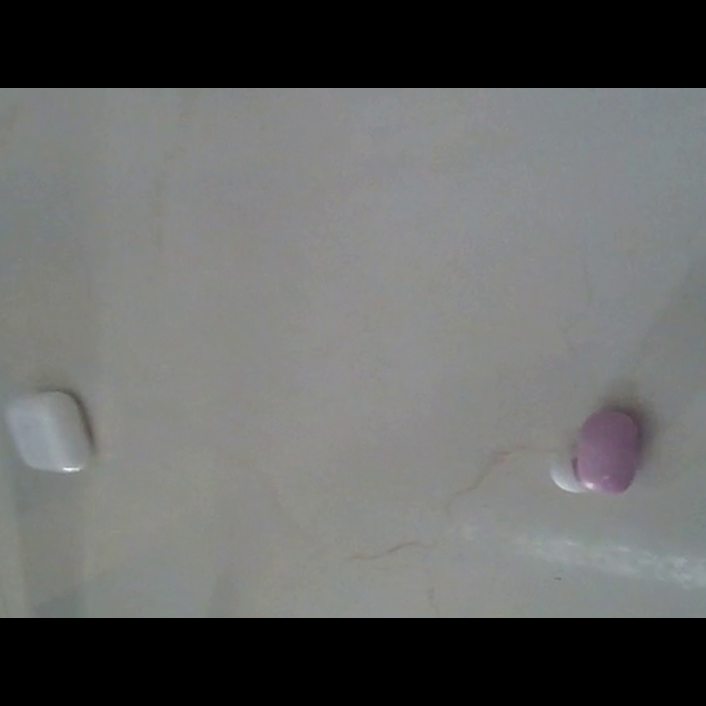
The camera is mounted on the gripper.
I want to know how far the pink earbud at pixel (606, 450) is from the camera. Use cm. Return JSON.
{"estimate_cm": 16.2}
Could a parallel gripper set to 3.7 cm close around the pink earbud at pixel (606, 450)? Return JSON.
{"estimate": true}
